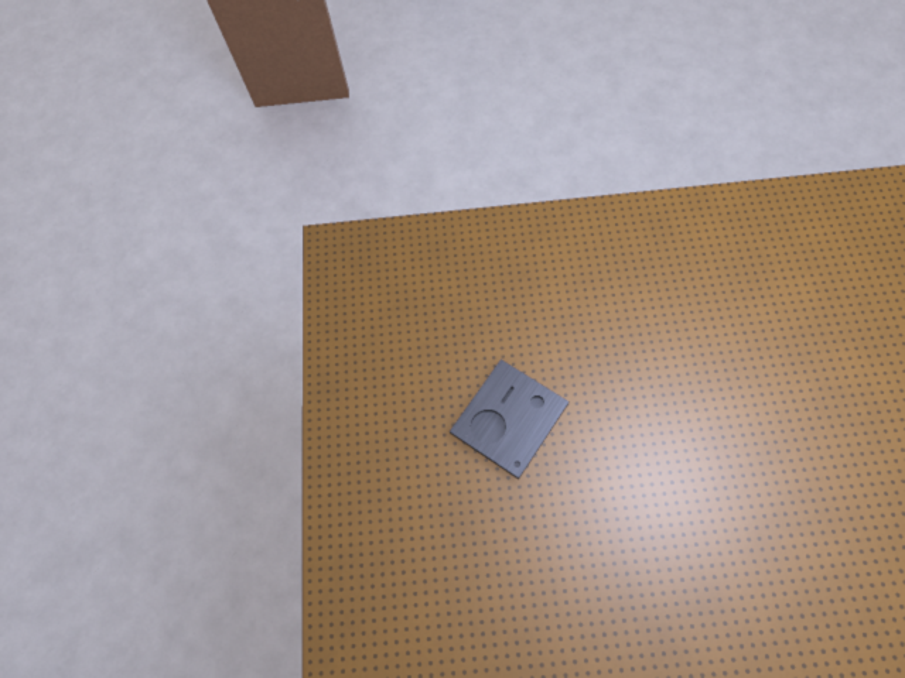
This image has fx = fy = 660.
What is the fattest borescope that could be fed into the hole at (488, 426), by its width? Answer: 1.7 inches.
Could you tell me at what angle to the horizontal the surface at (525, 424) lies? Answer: 0°.
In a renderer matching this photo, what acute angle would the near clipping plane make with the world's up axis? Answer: 67°.
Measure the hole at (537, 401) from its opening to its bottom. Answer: 0.3 inches.
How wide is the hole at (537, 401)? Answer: 0.6 inches.
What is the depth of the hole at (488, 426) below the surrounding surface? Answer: 0.3 inches.
